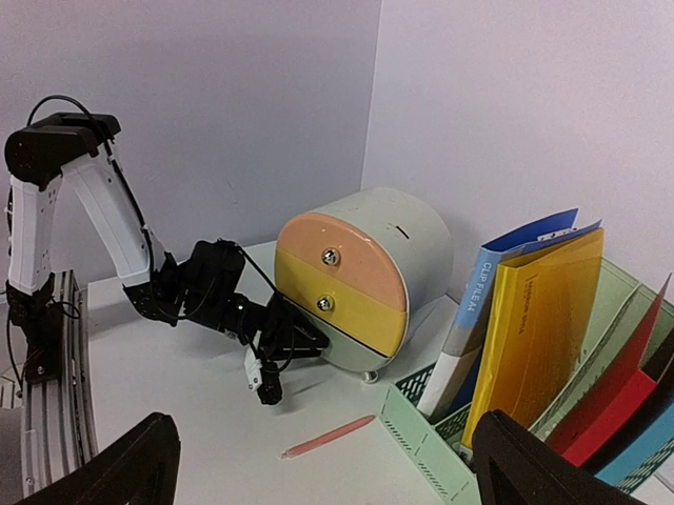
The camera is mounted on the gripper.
Input: What's the depth to the point at [513, 339]? (in cm) Just the number.
Output: 29.8
Input: Find the distance between the point at [513, 339] and the point at [581, 418]. (in cm) Just the number.
Output: 12.2
Input: depth of the point at [216, 315]
(in cm) Just the number.
Output: 44.6
Input: Can you tell me whether the point at [233, 261] or the point at [293, 159] is closer to the camera?
Output: point at [233, 261]
